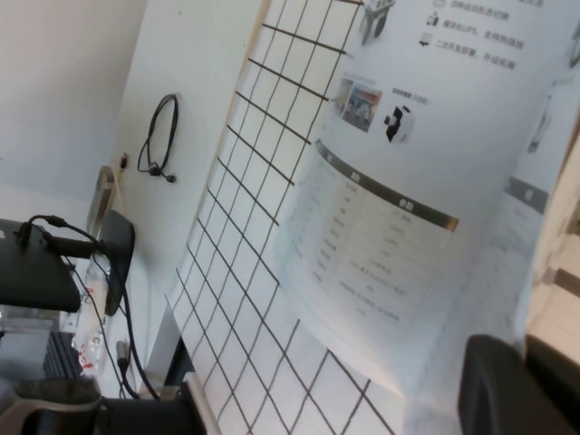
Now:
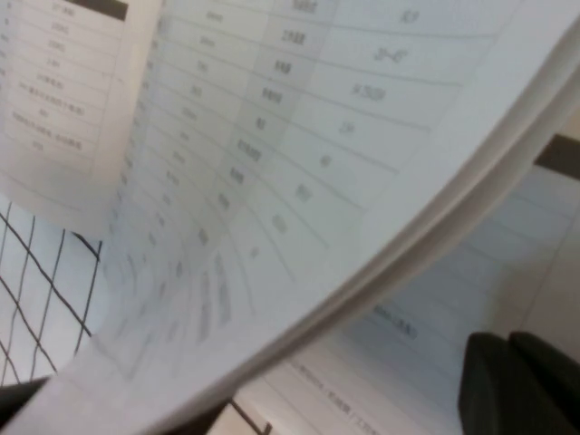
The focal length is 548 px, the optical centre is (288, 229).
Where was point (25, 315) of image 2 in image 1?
[305, 376]
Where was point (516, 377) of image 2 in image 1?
on the gripper
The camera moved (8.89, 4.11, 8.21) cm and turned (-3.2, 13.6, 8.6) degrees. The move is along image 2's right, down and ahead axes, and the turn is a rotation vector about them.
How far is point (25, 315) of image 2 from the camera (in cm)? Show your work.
Match in image 1: (305, 376)
Lens distortion: small
Corrected for the turn = (305, 376) rotated by (3.2, -13.6, -8.6) degrees = (194, 351)
Shift in x = 194 − 25 = 169 px
Pixels from centre = 194 − 288 = -94 px
Depth = (focal length × move right − pixels from centre × move ahead) ÷ shift = (548 × 8.89 − (-94) × 8.21) ÷ 169 = (4871.72 − (-771.74)) ÷ 169 = 5643.46 ÷ 169 = 33.4 cm
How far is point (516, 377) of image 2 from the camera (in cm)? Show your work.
Match in image 1: it moves with the camera, so can't triangulate
Depth ≈ 9.5 cm
